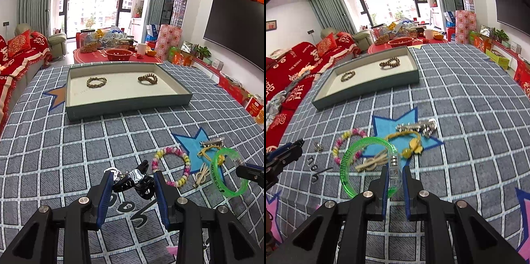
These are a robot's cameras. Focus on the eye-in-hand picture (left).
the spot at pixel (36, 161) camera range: 0.18 m
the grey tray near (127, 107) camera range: 0.27 m
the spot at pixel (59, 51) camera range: 1.88 m
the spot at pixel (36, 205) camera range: 0.13 m
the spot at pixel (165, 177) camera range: 0.19 m
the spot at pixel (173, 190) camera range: 0.08 m
